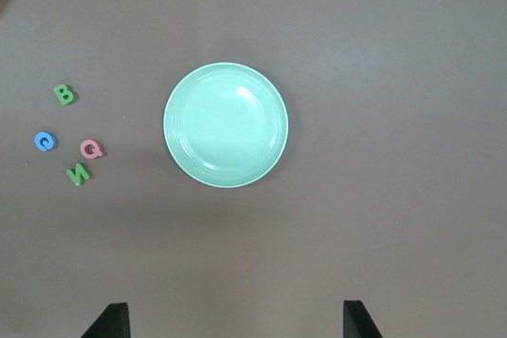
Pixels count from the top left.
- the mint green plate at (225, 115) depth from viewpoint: 23.4 inches
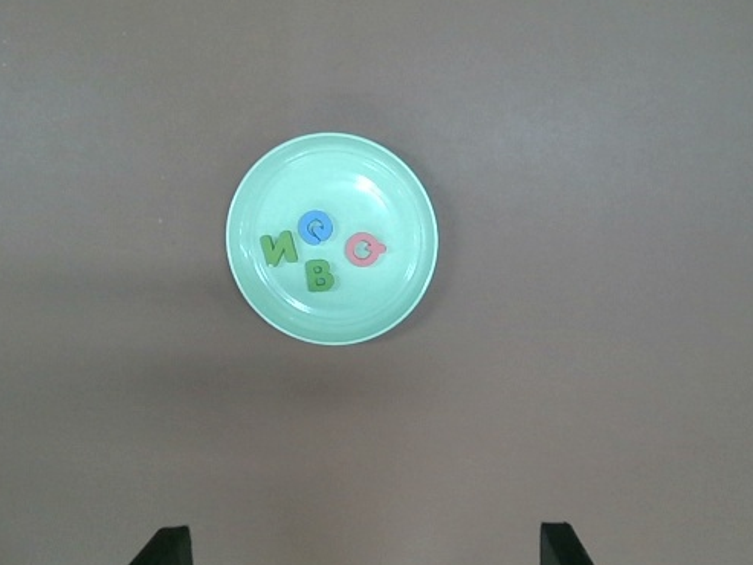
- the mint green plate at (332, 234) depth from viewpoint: 22.5 inches
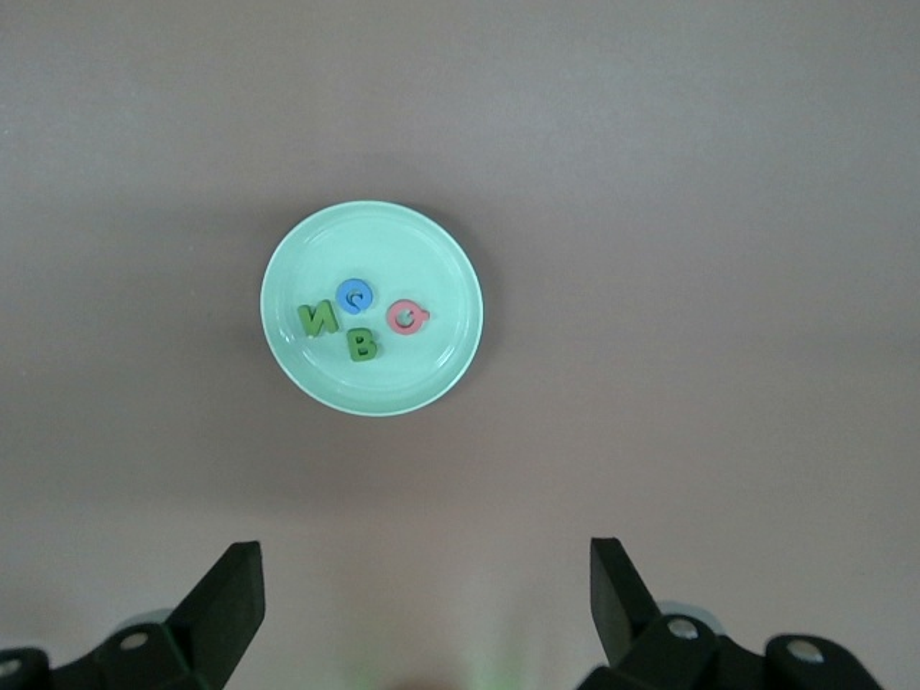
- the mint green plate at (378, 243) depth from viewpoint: 19.6 inches
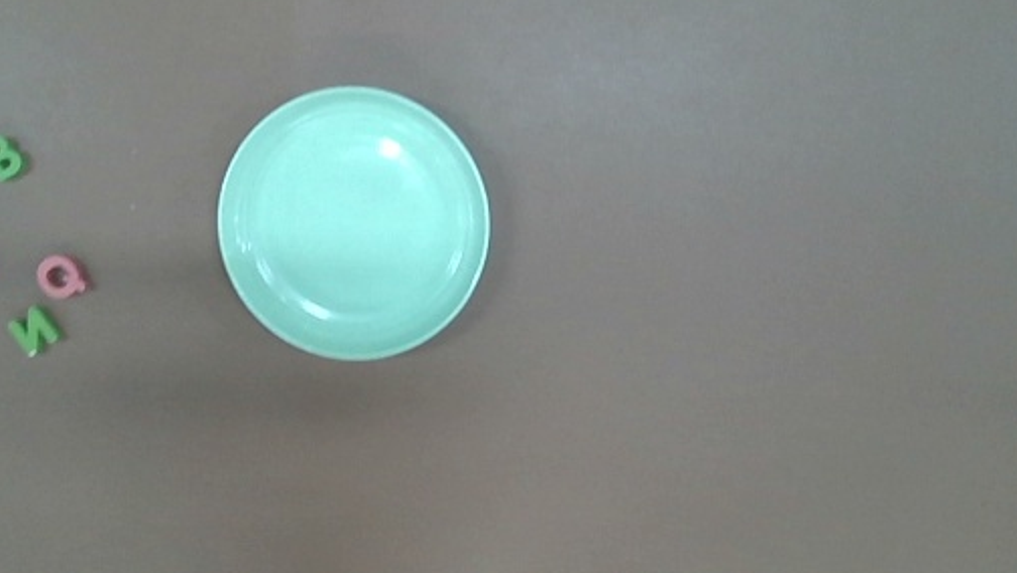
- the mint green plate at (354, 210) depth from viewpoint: 23.2 inches
